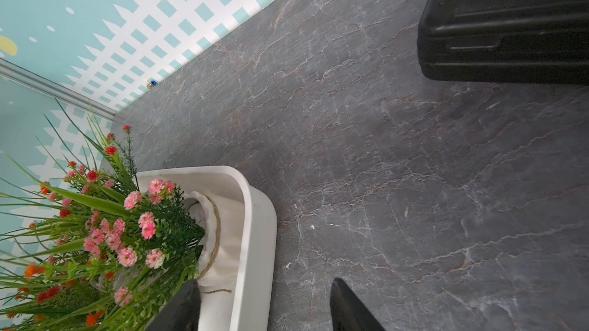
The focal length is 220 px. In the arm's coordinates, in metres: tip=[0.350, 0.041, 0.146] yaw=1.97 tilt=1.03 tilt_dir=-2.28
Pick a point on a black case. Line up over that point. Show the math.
Black case: at (504, 29)
Where the gripper would land: (357, 286)
Offset right in the image ≈ 0.124 m
Offset up in the image ≈ 0.137 m
Image right, in the arm's axes = (cos(yaw), sin(yaw)) = (cos(1.97), sin(1.97)) = (-0.389, 0.921)
Image up, in the arm's axes = (-sin(yaw), cos(yaw)) = (-0.921, -0.389)
Move = offset right × image right + offset up × image up = 0.124 × (-0.389, 0.921) + 0.137 × (-0.921, -0.389) = (-0.174, 0.061) m
New position = tip + move = (0.350, 0.041) + (-0.174, 0.061) = (0.176, 0.102) m
Length of the move = √((-0.174)² + 0.061²) = 0.184 m
Lined up already (within 0.02 m)? 0.184 ≥ 0.02, so no
